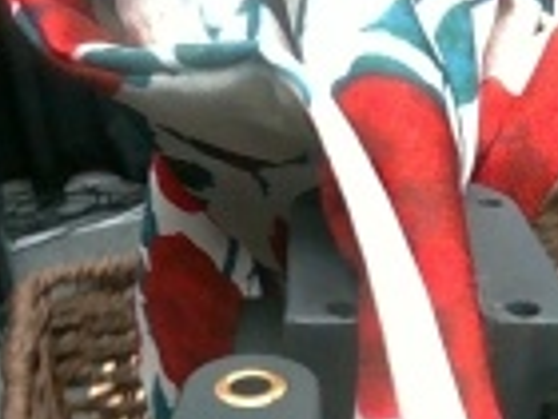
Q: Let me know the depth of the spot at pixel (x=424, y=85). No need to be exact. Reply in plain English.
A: Roughly 3 inches from the viewpoint.
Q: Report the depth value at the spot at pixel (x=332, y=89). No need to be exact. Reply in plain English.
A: The depth is 3 inches.
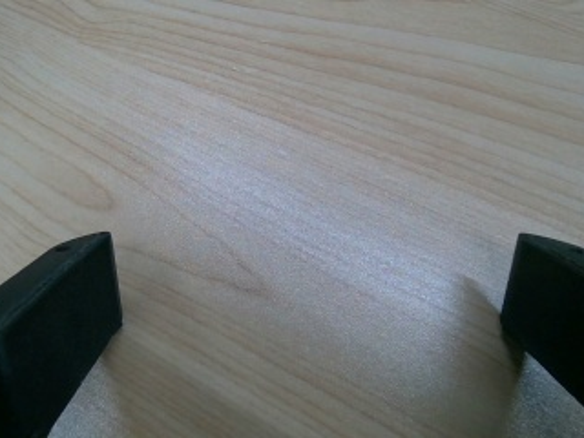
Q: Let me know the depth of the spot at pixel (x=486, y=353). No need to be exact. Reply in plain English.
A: Roughly 4 inches from the viewpoint.
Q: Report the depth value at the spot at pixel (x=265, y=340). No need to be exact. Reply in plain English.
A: The depth is 4 inches.
